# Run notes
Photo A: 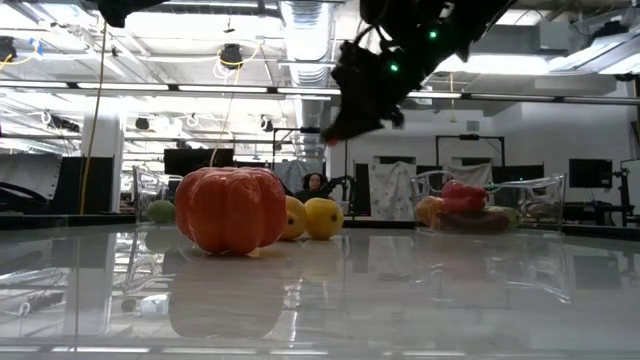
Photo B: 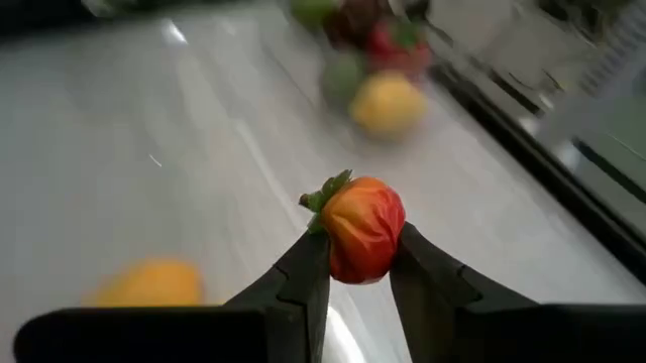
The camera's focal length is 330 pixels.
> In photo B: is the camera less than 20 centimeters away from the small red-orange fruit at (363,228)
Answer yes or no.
Yes.
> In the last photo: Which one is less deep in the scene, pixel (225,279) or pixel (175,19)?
Pixel (225,279).
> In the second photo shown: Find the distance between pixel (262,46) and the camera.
Approx. 37.2 centimeters.
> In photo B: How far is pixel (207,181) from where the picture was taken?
Approx. 27.0 centimeters.
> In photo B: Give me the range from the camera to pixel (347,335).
Approx. 21.5 centimeters.
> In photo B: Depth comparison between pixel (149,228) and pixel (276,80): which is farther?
Pixel (276,80).
